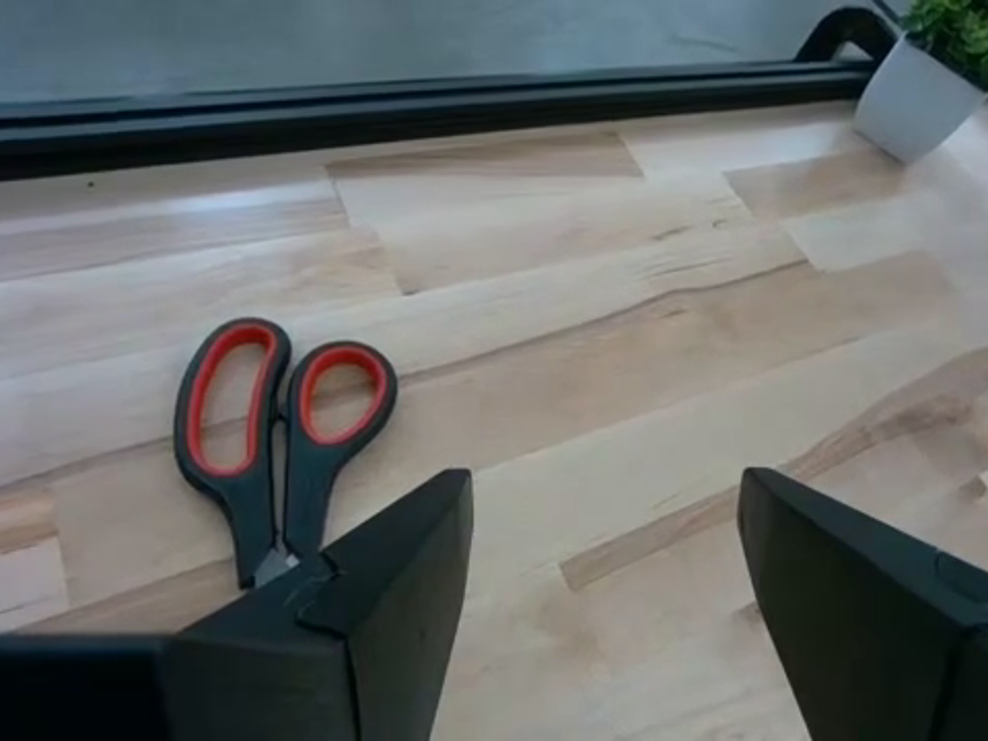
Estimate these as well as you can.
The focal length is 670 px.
<question>Should the small green potted plant be moved right or left so that it lands in the horizontal middle of the photo?</question>
<answer>left</answer>
<question>Taking the small green potted plant as reference, does the red-handled scissors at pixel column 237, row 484 lie to the right or left of it in the picture?</question>
<answer>left</answer>
<question>In which vertical direction within the image would the gripper move away from the small green potted plant?</question>
<answer>down</answer>
<question>As seen in the frame, should the red-handled scissors be carried up or down to reach the small green potted plant?</question>
<answer>up</answer>
<question>Judging by depth from the camera, is the red-handled scissors farther or closer than the small green potted plant?</question>
<answer>closer</answer>
